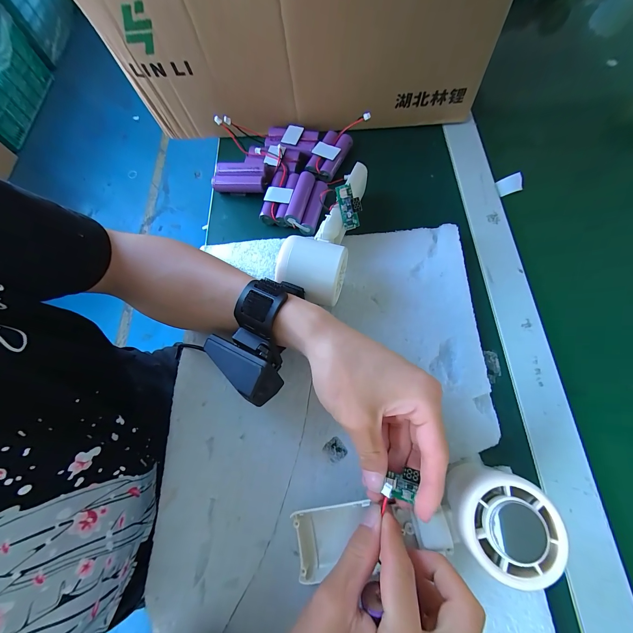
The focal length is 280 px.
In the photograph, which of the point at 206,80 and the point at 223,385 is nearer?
the point at 223,385

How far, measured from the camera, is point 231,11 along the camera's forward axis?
26.3 cm

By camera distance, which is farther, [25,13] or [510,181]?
[25,13]

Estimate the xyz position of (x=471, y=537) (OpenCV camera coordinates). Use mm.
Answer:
(92, 131, 166)

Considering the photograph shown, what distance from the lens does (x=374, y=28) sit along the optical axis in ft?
0.843

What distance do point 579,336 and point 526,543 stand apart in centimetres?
131.1

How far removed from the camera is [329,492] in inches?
8.78

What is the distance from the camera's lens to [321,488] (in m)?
0.225

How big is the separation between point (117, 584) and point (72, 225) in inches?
11.04

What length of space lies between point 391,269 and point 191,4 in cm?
30.2

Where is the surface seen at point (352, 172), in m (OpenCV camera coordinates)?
(0.039, -0.154, 0.301)

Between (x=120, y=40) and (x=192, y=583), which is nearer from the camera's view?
(x=192, y=583)

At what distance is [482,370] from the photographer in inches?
9.71

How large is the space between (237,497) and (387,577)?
0.125 meters

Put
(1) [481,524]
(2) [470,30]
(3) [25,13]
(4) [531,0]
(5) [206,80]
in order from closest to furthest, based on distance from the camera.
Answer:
(1) [481,524] → (2) [470,30] → (5) [206,80] → (4) [531,0] → (3) [25,13]

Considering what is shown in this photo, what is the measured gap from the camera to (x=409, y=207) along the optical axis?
34.8 cm

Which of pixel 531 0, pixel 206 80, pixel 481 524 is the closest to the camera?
pixel 481 524

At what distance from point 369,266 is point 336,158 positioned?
5.74 inches

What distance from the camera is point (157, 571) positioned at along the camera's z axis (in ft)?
0.683

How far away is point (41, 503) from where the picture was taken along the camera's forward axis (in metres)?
0.189

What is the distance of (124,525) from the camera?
21.4cm

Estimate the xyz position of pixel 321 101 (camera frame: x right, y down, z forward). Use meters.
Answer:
(0.007, -0.306, 0.399)

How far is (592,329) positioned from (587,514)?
1.209 metres
